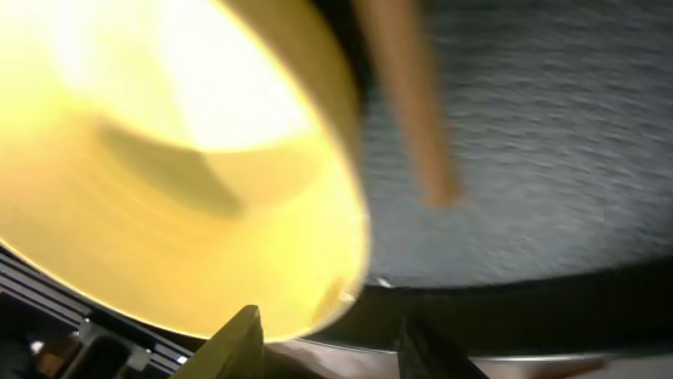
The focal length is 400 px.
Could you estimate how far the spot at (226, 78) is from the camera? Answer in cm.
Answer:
approx. 11.0cm
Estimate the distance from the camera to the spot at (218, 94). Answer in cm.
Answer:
approx. 11.5cm
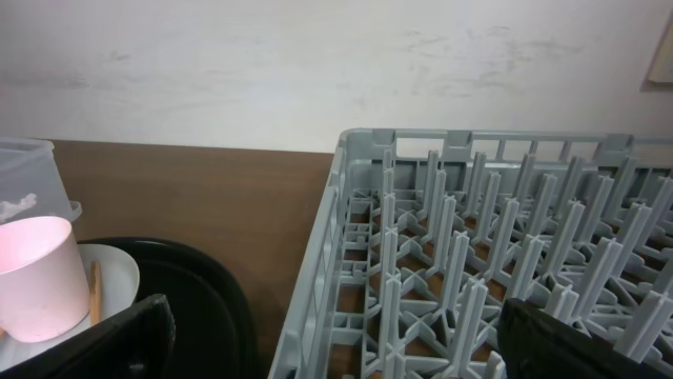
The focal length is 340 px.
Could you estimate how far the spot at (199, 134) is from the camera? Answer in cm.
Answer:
approx. 68.1cm
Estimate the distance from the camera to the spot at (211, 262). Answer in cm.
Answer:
approx. 35.0cm
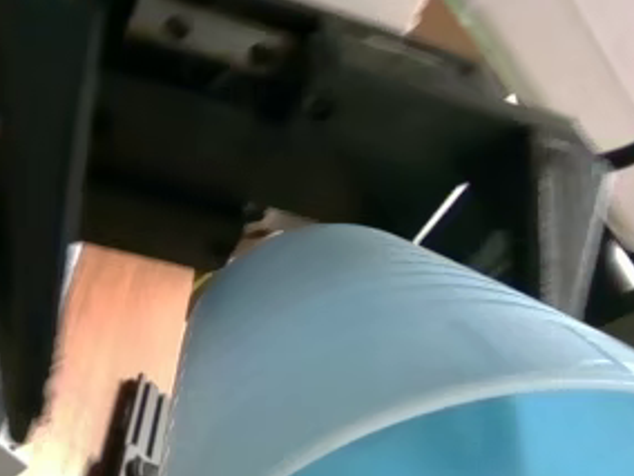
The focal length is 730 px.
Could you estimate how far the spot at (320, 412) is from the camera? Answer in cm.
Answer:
approx. 6.7cm
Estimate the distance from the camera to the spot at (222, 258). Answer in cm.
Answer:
approx. 18.7cm
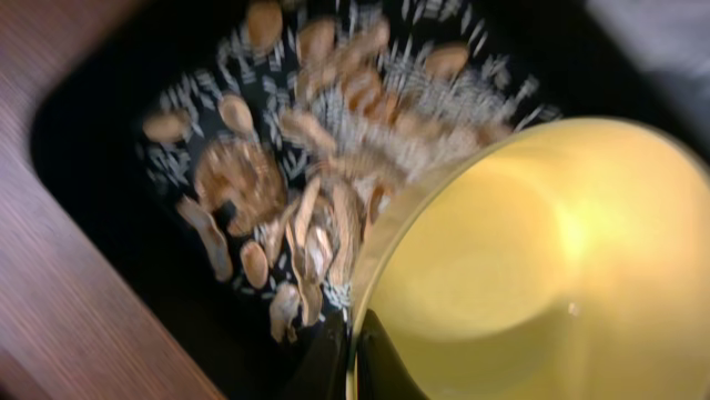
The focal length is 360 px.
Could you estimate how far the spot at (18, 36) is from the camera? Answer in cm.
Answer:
approx. 17.1cm
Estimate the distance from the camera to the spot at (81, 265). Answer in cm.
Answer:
approx. 17.6cm
